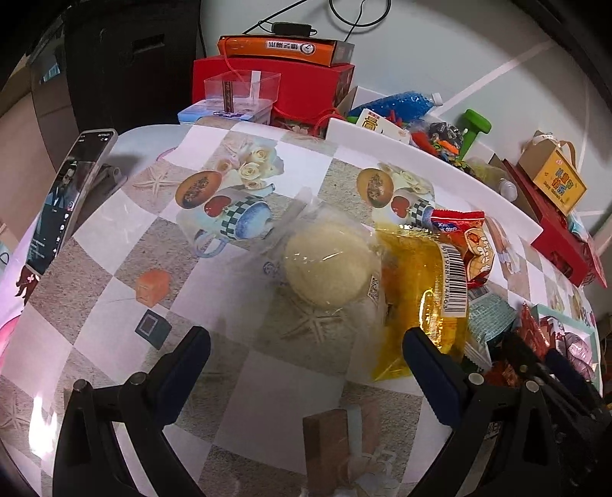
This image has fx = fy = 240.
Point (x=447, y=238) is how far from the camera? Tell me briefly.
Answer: The z-distance from the camera to point (x=447, y=238) is 15.4 cm.
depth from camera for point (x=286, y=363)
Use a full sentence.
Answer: The distance between the camera and point (x=286, y=363) comes out to 13.4 cm.
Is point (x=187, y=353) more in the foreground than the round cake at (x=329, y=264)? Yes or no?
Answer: Yes.
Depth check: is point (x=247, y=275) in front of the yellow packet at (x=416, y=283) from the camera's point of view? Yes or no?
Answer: No.
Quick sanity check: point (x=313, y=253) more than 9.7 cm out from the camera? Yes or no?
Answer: Yes.
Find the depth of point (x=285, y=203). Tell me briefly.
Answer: The z-distance from the camera to point (x=285, y=203) is 20.4 cm.
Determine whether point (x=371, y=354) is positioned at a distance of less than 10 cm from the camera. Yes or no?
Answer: No.
